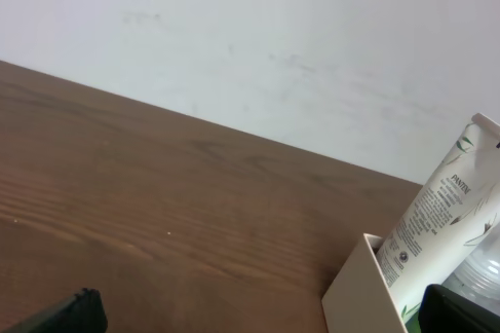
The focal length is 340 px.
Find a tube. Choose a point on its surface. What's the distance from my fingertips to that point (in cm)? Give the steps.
Where the fingertips would meet: at (250, 303), depth ≈ 9.5 cm
Tube: at (492, 168), depth ≈ 20.5 cm
Ahead = object depth - fingertip depth = 20.5 - 9.5 = 11.0 cm
Right of the fingertips ≈ 14.9 cm
Down from the fingertips ≈ -4.5 cm
Total distance = sqrt(ahead^2 + right^2 + down^2) = sqrt(11.0^2 + 14.9^2 + (-4.5)^2) = 19.1 cm
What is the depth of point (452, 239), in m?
0.217
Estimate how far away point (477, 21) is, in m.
0.522
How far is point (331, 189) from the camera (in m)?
0.537
